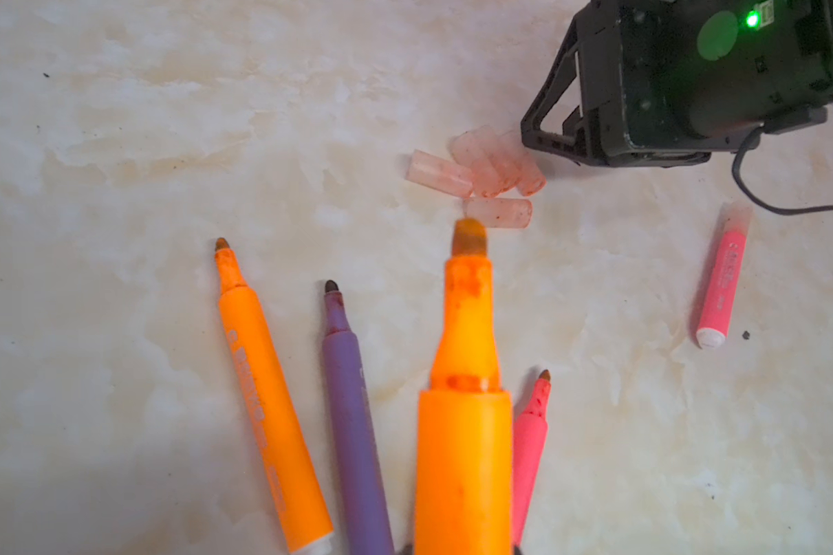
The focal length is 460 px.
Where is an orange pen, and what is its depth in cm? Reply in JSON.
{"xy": [463, 463], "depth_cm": 6.7}
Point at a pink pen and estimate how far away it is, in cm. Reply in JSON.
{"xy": [715, 317], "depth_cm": 27.7}
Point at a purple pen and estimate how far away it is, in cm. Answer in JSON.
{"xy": [344, 368], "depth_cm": 18.3}
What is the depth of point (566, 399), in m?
0.231
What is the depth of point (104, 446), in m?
0.156
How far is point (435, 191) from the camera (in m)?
0.256
